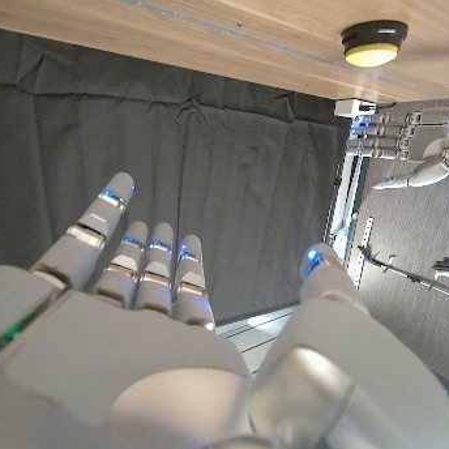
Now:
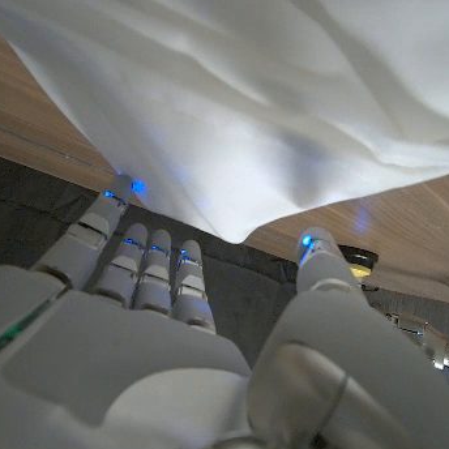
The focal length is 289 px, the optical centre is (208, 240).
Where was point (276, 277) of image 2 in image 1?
[282, 116]
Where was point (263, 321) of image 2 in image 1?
[273, 168]
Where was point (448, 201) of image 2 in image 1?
out of view
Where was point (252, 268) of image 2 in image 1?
[255, 110]
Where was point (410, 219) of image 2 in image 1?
out of view
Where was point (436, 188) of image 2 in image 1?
out of view
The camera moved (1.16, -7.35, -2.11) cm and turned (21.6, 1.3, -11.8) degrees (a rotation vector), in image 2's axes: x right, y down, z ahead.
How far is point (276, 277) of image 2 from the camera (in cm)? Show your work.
Same point in image 1: (282, 116)
Lens distortion: small, but non-square pixels can throw off triangulation
Depth by eye ≈ 109.0 cm
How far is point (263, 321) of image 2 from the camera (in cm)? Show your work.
Same point in image 1: (273, 168)
Lens distortion: small, but non-square pixels can throw off triangulation
Depth by eye ≈ 110.8 cm
